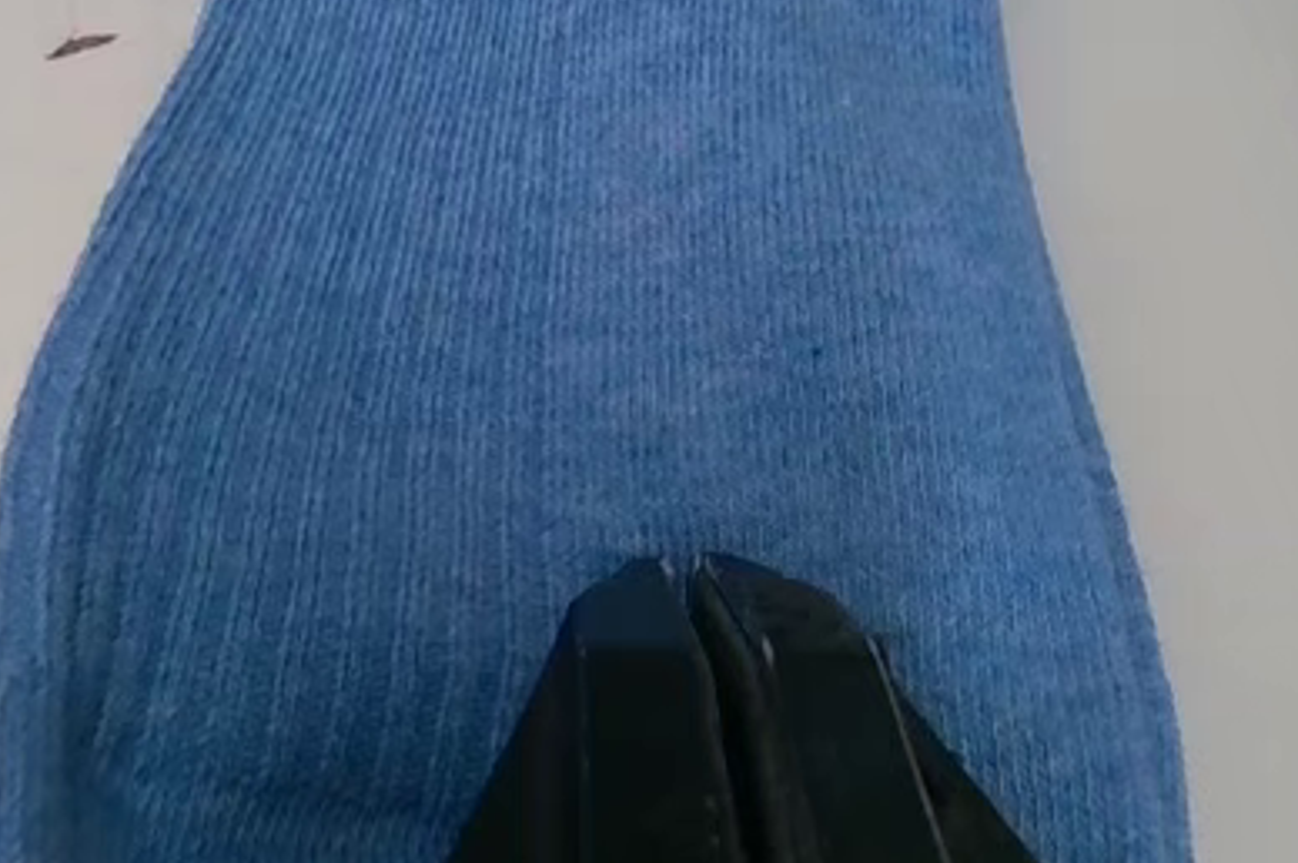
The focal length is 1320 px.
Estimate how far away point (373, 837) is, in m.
0.08
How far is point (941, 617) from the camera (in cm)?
9.4
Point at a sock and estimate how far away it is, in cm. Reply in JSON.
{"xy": [573, 222], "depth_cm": 11.1}
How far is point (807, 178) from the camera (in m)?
0.11
